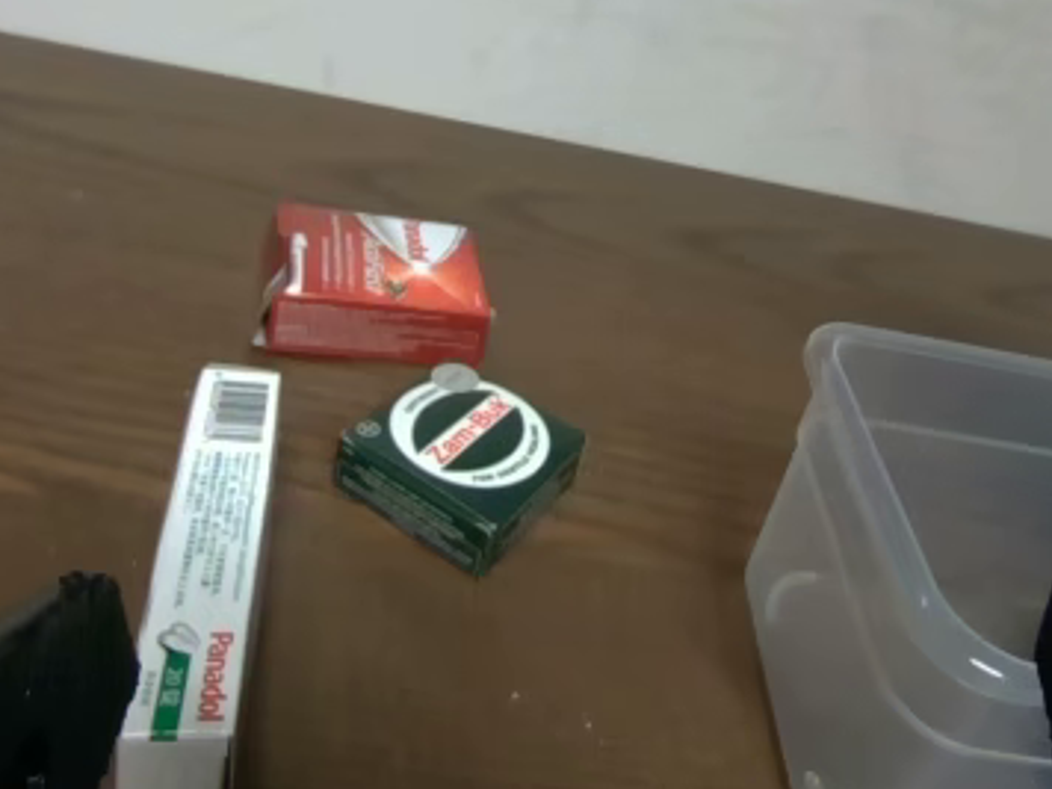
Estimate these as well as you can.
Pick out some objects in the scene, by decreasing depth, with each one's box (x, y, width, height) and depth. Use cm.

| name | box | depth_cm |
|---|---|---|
| red medicine box | [254, 201, 239, 162] | 37.8 |
| dark green Zam-Buk box | [334, 366, 251, 210] | 31.8 |

